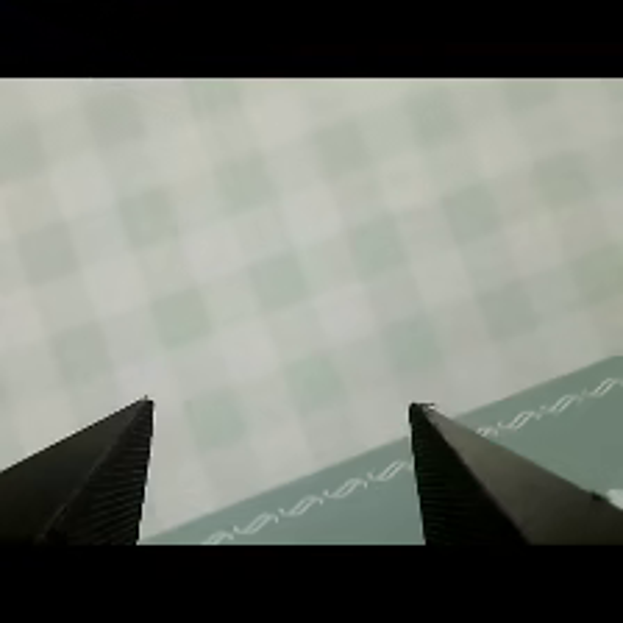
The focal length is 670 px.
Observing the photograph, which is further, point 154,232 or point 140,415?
point 154,232

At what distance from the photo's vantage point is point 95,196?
0.500 metres

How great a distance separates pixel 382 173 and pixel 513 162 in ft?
0.337

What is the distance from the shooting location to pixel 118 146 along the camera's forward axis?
503 millimetres

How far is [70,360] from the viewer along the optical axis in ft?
1.601

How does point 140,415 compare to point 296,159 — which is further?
point 296,159

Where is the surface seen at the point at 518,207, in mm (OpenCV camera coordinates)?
(176, -89, 515)

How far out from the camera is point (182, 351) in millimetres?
492

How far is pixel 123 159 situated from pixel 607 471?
1.409 feet

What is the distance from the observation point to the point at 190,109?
1.665 feet

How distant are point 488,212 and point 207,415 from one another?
0.862 feet

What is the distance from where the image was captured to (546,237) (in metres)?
0.514

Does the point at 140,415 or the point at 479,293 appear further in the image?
the point at 479,293

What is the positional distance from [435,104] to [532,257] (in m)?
0.140

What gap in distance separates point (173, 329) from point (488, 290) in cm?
23.8

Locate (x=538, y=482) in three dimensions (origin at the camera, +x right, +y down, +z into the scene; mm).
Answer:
(33, 21, 88)

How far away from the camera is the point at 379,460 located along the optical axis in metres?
0.489

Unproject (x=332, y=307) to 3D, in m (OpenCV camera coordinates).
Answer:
(0.031, -0.011, 0.501)

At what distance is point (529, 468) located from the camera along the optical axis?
9.2 cm

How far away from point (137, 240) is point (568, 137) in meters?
0.342

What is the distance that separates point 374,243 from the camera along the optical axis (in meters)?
0.507
